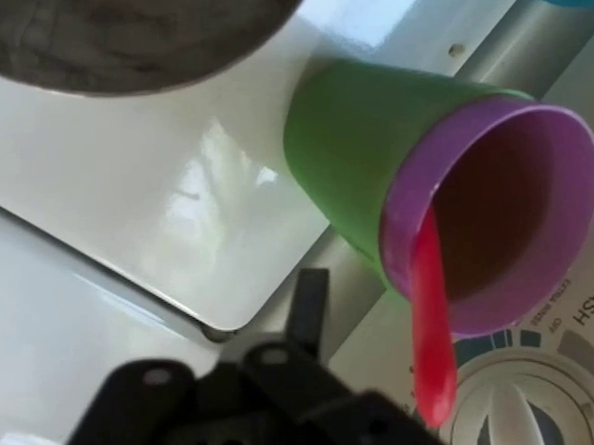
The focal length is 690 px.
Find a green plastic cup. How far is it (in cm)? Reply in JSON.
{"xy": [356, 134], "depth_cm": 22.3}
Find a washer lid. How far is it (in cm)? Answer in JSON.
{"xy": [97, 198], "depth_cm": 24.8}
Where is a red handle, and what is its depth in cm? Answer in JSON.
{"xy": [435, 340], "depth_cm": 15.1}
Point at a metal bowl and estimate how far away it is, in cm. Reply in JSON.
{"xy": [144, 43], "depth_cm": 18.5}
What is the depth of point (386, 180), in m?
0.201
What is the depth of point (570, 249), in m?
0.234
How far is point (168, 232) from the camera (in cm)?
26.7
